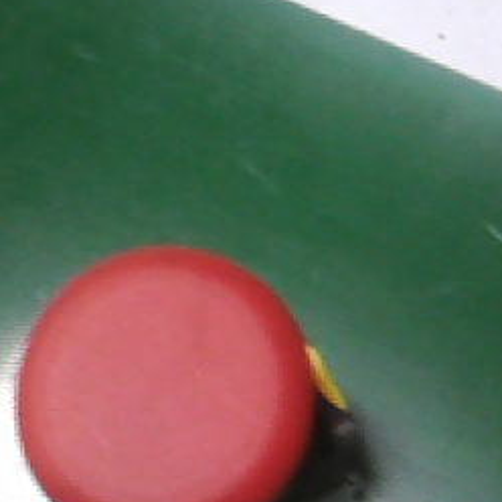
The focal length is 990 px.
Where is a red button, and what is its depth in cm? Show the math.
Pixel: (166, 379)
Edges: (21, 373), (312, 422)
Span in the image = √((312 − 21)² + (422 − 373)²) = 295 px
Actual span ≈ 3.5 cm
Depth = focal length × actual span ÷ span in the image = 990 × 3.5 ÷ 295 = 11.7 cm
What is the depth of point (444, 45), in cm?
30.1
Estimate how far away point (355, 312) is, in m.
0.203
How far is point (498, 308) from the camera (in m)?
0.201
